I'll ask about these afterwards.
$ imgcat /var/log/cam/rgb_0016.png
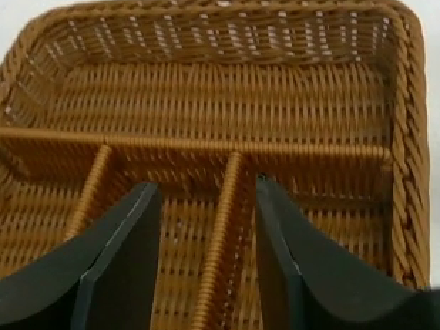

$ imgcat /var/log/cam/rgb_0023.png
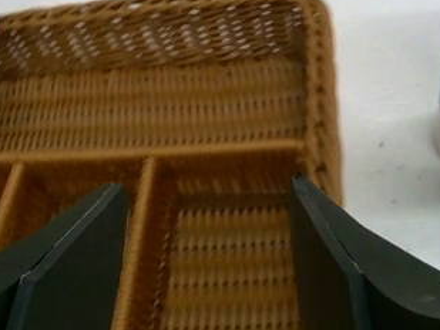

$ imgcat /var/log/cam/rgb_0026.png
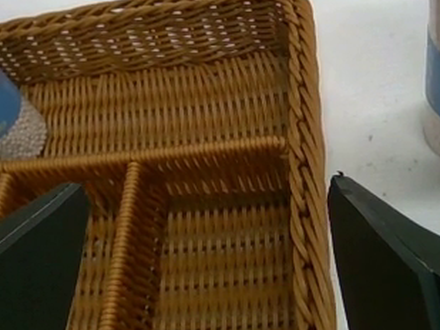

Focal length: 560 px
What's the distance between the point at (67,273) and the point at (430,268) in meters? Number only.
0.083
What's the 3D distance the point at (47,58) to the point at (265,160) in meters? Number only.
0.207
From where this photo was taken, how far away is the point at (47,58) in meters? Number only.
0.419
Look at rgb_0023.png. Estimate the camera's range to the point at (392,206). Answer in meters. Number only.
0.332
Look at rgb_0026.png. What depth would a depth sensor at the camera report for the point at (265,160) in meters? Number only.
0.307
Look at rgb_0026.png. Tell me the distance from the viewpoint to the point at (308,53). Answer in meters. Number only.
0.314
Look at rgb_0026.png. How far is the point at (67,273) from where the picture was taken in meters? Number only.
0.133
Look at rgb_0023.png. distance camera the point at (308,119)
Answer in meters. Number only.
0.303
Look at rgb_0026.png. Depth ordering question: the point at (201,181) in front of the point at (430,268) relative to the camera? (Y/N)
N
